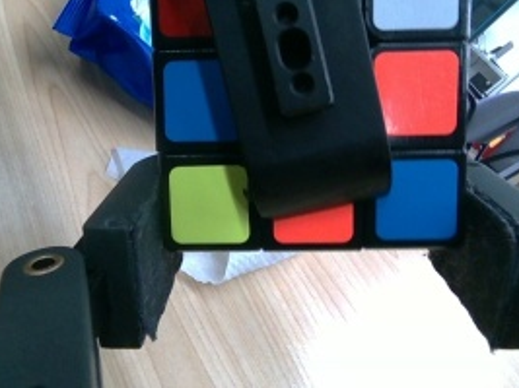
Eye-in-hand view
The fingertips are 99 mm off the table.
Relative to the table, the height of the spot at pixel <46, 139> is 0 mm.
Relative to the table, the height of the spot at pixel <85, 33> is 28 mm.
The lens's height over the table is 153 mm.
